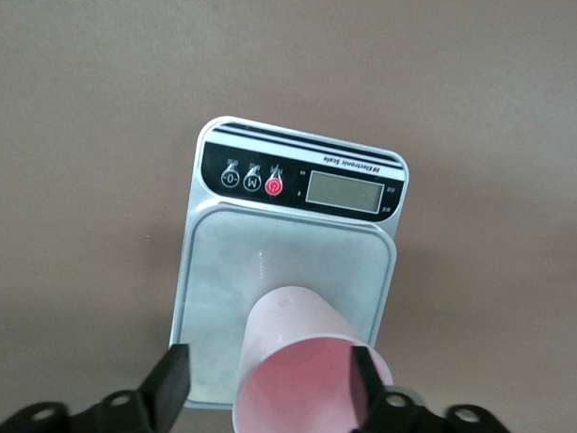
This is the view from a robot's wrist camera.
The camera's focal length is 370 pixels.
Guess how far the spot at pixel 468,417 is from the lens.
A. 3.9 inches B. 6.6 inches
Answer:
A. 3.9 inches
Guess how far the scale @ 290,266 is from the lens.
A. 35.5 inches B. 9.6 inches C. 23.0 inches D. 14.8 inches
Answer:
B. 9.6 inches
Guess how far the spot at pixel 163,46 is from the lens.
A. 5.4 inches B. 9.2 inches C. 15.6 inches
Answer:
B. 9.2 inches
Guess how far the spot at pixel 418,88 is from the lens.
A. 46.3 inches B. 21.9 inches C. 10.4 inches D. 97.7 inches
Answer:
C. 10.4 inches
Guess how far the spot at pixel 340,137 is from the lens.
A. 6.1 inches B. 10.3 inches
Answer:
B. 10.3 inches
Guess how far the spot at pixel 218,196 is from the lens.
A. 5.2 inches B. 9.5 inches C. 17.2 inches
Answer:
B. 9.5 inches
distance from camera to the spot at pixel 65,221?
A. 9.7 inches B. 16.2 inches
Answer:
A. 9.7 inches
i need the depth for the spot at pixel 374,277
A. 21.4 inches B. 9.9 inches C. 14.6 inches D. 31.4 inches
Answer:
B. 9.9 inches
